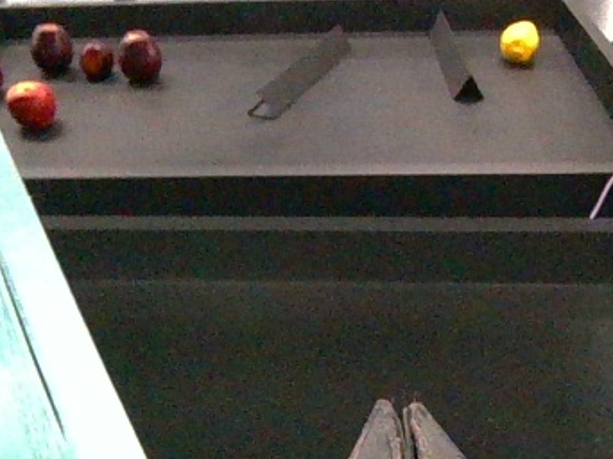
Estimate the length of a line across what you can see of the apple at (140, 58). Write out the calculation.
Real size: about 8.9 cm
Opposite edges: (140, 31), (140, 83)
Apparent size = 83 - 31 = 52 px
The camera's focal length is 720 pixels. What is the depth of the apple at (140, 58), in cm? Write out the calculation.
Depth = focal length * real size / apparent size = 720 * 8.9 / 52 = 123.2 cm
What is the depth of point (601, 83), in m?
1.153
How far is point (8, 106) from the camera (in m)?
1.106
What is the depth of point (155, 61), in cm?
125.1
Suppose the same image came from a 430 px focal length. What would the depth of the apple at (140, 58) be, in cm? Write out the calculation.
Depth = focal length * real size / apparent size = 430 * 8.9 / 52 = 73.6 cm
